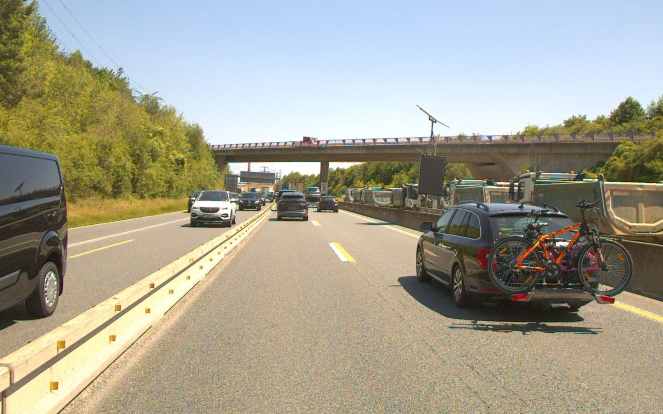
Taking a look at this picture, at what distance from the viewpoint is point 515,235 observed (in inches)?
298

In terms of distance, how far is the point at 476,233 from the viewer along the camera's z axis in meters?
9.31

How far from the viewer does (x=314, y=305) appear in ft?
30.4

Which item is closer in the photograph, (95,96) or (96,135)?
(96,135)

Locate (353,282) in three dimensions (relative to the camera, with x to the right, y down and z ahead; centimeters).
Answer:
(38, 127, 1175)

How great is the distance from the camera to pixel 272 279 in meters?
12.1

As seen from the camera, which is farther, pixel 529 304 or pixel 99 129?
pixel 99 129

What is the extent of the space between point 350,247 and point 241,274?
7.78m

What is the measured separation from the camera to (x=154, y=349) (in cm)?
650

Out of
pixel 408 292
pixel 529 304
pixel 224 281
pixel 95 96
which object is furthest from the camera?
pixel 95 96

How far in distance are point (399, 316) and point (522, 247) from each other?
1787 mm

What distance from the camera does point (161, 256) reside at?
15970 mm

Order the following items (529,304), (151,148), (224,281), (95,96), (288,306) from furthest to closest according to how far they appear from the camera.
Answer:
(151,148), (95,96), (224,281), (288,306), (529,304)

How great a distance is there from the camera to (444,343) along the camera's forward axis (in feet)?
22.9

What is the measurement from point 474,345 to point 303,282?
16.3 ft

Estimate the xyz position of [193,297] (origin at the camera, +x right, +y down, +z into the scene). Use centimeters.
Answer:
(-203, 127, 973)

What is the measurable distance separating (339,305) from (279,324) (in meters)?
1.68

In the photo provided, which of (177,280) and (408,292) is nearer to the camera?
(177,280)

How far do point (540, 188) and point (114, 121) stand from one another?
40.8 metres

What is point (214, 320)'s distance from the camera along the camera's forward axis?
804cm

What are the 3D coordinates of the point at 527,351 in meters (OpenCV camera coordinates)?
(2.01, 1.41, 6.87)

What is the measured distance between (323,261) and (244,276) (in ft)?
11.0

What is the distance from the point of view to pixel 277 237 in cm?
2365
